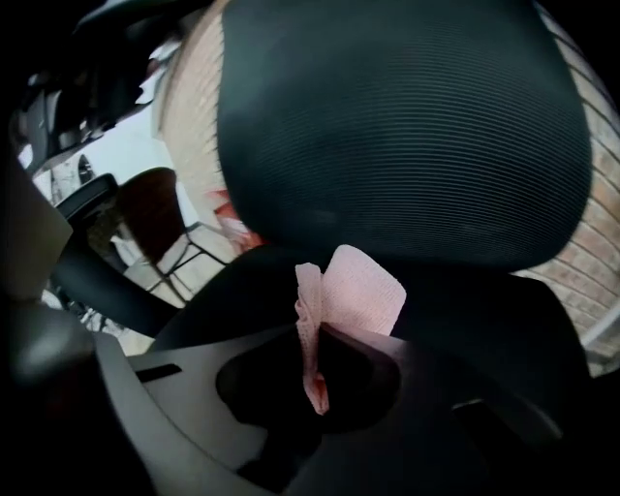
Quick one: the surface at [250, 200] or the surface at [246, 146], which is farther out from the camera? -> the surface at [250, 200]
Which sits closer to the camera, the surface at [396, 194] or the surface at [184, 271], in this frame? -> the surface at [396, 194]
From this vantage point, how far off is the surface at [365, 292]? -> around 5.1 in
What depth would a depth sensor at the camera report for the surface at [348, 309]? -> around 4.9 in
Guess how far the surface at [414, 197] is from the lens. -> around 4.3 in
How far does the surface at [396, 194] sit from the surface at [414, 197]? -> around 0.6 in
